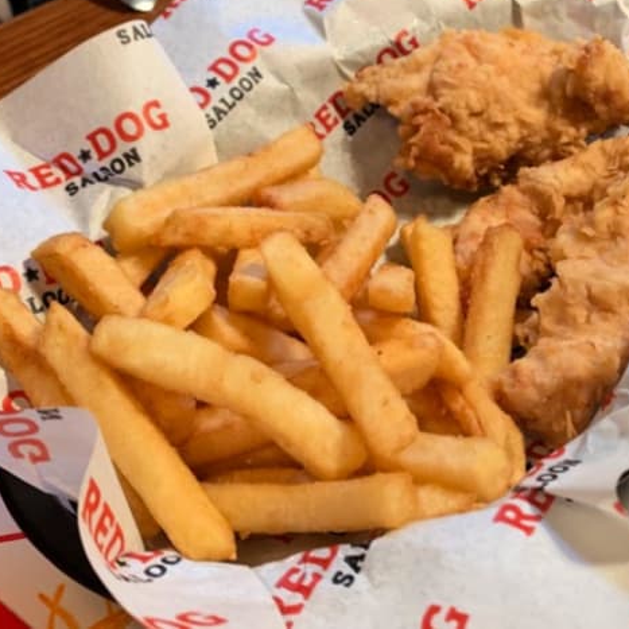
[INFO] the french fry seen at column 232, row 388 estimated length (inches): 3.1
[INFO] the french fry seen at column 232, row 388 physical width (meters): 0.014
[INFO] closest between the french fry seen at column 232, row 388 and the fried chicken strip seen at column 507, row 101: french fry
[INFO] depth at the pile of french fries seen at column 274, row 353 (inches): 17.9
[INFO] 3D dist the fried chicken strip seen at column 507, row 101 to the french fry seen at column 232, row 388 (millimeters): 156
